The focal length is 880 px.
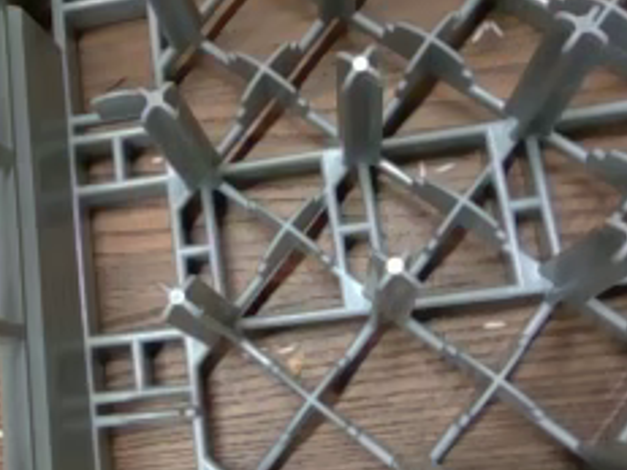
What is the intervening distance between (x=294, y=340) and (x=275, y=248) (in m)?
0.031

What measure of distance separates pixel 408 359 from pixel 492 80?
0.322ft

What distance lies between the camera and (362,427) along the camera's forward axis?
0.959ft

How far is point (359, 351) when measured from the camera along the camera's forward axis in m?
0.291

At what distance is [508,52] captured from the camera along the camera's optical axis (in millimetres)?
315

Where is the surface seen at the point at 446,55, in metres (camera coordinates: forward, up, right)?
(0.292, 0.057, 0.040)

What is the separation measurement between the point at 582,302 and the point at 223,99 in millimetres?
134

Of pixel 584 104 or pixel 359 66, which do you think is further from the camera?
pixel 584 104

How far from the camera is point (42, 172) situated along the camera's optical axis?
268 mm

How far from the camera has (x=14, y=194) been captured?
0.253 metres

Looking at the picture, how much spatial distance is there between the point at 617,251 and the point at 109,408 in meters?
0.162

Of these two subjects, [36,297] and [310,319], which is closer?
[36,297]

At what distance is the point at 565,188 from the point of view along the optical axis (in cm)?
30.1

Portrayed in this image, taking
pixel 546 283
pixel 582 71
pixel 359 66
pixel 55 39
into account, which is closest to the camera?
pixel 359 66

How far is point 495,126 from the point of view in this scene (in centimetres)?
29.7

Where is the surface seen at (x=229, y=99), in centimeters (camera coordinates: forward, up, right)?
(31.8, 4.9, -3.1)

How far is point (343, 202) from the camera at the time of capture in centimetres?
30.3

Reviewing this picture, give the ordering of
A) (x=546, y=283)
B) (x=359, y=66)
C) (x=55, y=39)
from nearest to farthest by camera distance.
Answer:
(x=359, y=66) → (x=546, y=283) → (x=55, y=39)

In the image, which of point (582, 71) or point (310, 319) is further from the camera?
point (310, 319)

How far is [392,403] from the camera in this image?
11.56 inches

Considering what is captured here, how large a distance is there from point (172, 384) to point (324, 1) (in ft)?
0.444

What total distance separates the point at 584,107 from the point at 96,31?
0.173m

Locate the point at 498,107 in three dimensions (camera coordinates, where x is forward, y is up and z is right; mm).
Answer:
(301, 42, 57)
